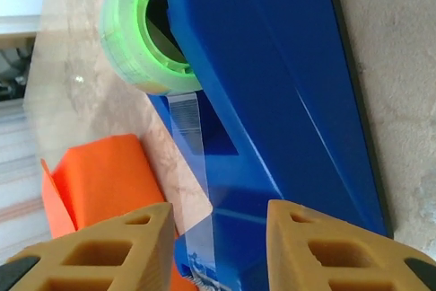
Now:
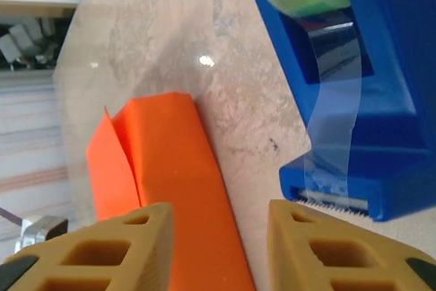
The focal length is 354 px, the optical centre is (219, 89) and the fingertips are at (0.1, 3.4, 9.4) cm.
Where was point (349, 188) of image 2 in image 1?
[218, 274]
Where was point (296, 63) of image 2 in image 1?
[179, 133]
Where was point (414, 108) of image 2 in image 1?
[277, 188]
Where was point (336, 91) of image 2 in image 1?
[218, 164]
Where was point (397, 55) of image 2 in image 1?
[251, 139]
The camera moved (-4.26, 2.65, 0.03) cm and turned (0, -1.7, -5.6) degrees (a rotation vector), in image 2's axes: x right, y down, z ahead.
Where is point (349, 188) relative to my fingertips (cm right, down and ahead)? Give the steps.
Match in image 1: (218, 274)
Lens distortion: small
With the camera's turn undone = (218, 274) rotated by (0, 1.7, 5.6) degrees = (210, 273)
Shift in x = 210 − 349 = -139 px
Pixels from centre = 210 − 219 = -9 px
Depth = (focal length × move right − pixels from centre × move ahead) ÷ shift = (354 × (-4.26) − (-9) × 0.03) ÷ (-139) = (-1508.04 − (-0.27)) ÷ (-139) = -1507.77 ÷ (-139) = 10.8 cm
Right of the camera = (x − centre x) × depth ÷ focal length = (349 − 219) × 10.8 ÷ 354 = 4.0 cm
Down from the camera = (y − centre y) × depth ÷ focal length = (188 − 89) × 10.8 ÷ 354 = 3.0 cm
From the fingertips = (right, down, depth) − fingertips = (4.0, 3.0, 10.8) − (0.1, 3.4, 9.4) = (3.9, -0.4, 1.4) cm
Between the fingers? no
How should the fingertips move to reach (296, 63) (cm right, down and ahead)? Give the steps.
Match in image 1: (179, 133)
Lens distortion: small
With the camera's turn undone = (179, 133) rotated by (0, 1.7, 5.6) degrees = (186, 129)
Shift in x = 186 − 296 = -110 px
Pixels from centre = 186 − 219 = -33 px
Depth = (focal length × move right − pixels from centre × move ahead) ÷ shift = (354 × (-4.26) − (-33) × 0.03) ÷ (-110) = (-1508.04 − (-0.99)) ÷ (-110) = -1507.05 ÷ (-110) = 13.7 cm
Right of the camera = (x − centre x) × depth ÷ focal length = (296 − 219) × 13.7 ÷ 354 = 3.0 cm
Down from the camera = (y − centre y) × depth ÷ focal length = (63 − 89) × 13.7 ÷ 354 = -1.0 cm
From the fingertips = (right, down, depth) − fingertips = (3.0, -1.0, 13.7) − (0.1, 3.4, 9.4) = (2.9, -4.4, 4.3) cm
Between the fingers? no
